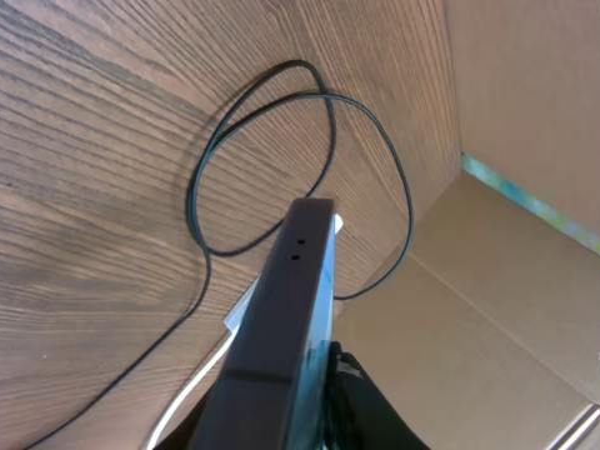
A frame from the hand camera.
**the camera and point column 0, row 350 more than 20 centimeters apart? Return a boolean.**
true

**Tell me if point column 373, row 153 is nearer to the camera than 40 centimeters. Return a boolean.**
false

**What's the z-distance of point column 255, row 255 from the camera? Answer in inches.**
19.5 inches

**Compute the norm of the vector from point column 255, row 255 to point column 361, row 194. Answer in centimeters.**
19.6 centimeters

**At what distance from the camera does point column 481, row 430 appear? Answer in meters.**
0.722 meters

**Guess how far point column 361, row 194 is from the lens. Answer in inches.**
23.6 inches

